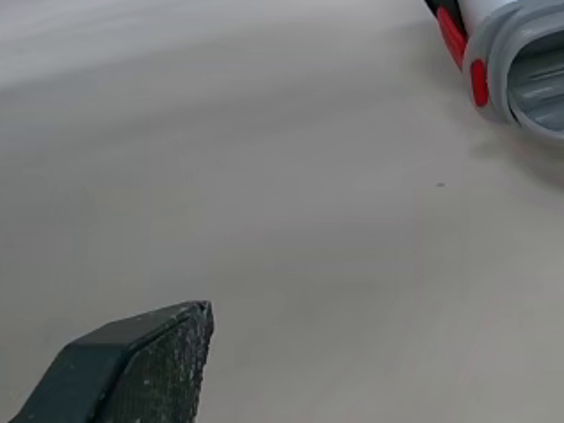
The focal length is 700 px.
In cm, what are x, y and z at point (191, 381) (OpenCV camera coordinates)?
(-1.2, 2.3, 9.5)

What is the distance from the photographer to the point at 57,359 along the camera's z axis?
78mm

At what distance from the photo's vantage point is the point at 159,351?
83 mm

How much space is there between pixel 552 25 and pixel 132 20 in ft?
0.675

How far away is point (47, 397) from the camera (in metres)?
0.072

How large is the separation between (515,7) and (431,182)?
5.3 centimetres

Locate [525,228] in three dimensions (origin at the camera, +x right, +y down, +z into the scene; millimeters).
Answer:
(65, 4, 178)

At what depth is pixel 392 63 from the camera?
26.7 cm

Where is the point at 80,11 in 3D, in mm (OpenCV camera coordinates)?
(-91, -92, 346)

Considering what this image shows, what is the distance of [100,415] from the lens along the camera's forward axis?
0.218ft

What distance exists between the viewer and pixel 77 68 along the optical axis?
0.304 metres

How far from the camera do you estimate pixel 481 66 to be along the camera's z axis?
0.192 meters

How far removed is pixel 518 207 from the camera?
0.187 metres

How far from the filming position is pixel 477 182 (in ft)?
0.659

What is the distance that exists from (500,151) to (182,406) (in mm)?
153

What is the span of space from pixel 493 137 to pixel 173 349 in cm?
16.1
